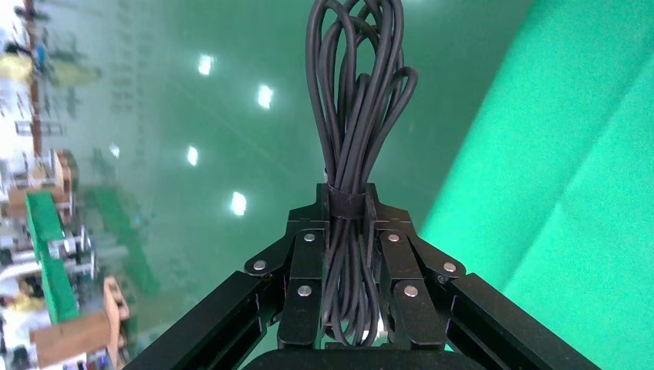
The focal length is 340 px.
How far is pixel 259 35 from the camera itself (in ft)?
1.975

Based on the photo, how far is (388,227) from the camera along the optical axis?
13.0 cm

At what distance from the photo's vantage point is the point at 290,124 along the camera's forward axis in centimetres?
58.0

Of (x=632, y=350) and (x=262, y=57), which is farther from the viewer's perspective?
(x=262, y=57)

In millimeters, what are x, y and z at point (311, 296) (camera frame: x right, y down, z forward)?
(-4, 30, 93)

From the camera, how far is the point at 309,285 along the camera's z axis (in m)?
0.097

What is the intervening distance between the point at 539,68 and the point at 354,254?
1.021 feet

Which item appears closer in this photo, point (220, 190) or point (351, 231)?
point (351, 231)

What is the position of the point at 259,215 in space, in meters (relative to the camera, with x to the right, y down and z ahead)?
(-0.138, 0.053, 0.680)

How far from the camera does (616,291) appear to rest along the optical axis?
0.319 m

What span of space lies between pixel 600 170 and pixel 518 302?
165 millimetres

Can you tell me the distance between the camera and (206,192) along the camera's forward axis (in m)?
0.815

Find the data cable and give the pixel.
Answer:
[350,131]

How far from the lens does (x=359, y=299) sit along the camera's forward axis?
0.517 ft

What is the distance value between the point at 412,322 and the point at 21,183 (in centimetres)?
363.5

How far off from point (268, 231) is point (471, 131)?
42.8 cm

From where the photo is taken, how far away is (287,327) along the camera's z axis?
8.2 centimetres

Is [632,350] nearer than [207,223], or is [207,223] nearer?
[632,350]
